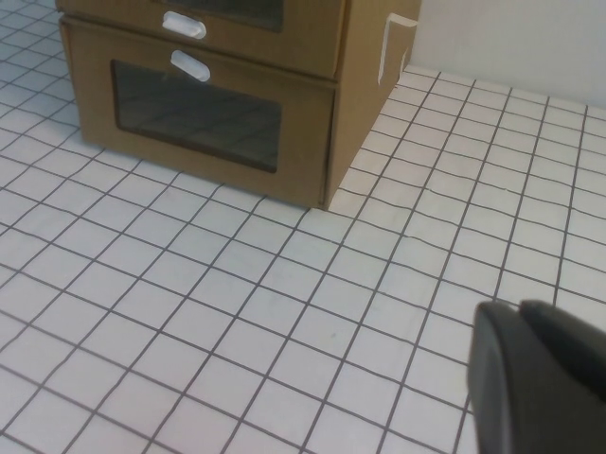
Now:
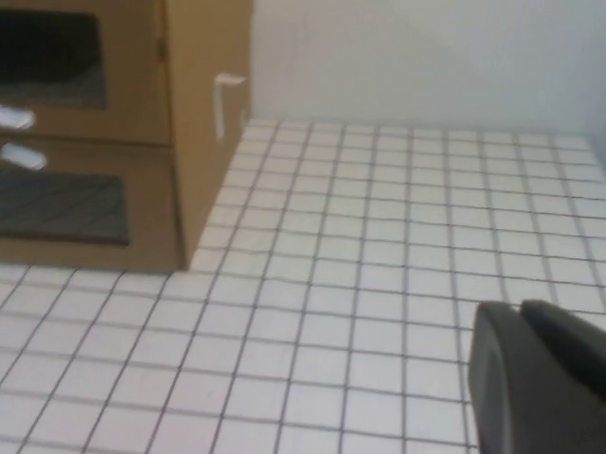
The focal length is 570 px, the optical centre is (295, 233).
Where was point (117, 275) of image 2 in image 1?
[258, 199]
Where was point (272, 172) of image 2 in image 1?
[426, 126]
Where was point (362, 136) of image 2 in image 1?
[530, 104]
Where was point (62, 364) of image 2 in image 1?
[199, 270]
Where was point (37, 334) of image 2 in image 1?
[179, 237]
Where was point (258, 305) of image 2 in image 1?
[393, 261]
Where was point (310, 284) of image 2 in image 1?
[451, 252]
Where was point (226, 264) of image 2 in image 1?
[366, 211]
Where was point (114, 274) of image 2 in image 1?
[255, 197]
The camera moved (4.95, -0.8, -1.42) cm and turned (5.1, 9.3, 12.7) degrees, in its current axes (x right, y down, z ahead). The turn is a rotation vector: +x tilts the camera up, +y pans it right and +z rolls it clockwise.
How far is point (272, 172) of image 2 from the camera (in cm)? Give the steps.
Same point in image 1: (426, 126)
Lens distortion: small
Without the rotation = (426, 126) rotated by (-5.1, -9.3, -12.7) degrees = (311, 164)
Shift in x = 311 - 272 = 39 px
Pixels from centre = 311 - 295 = 16 px
Depth = (focal length * move right - pixels from centre * move ahead) / shift = (570 * 4.95 - 16 * (-1.42)) / 39 = (2821.5 - (-22.72)) / 39 = 2844.22 / 39 = 72.9 cm
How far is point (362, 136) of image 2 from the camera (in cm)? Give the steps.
Same point in image 1: (530, 104)
Lens distortion: small
Without the rotation = (530, 104) rotated by (-5.1, -9.3, -12.7) degrees = (399, 126)
Shift in x = 399 - 362 = 37 px
Pixels from centre = 399 - 295 = 104 px
Depth = (focal length * move right - pixels from centre * move ahead) / shift = (570 * 4.95 - 104 * (-1.42)) / 37 = (2821.5 - (-147.68)) / 37 = 2969.18 / 37 = 80.2 cm
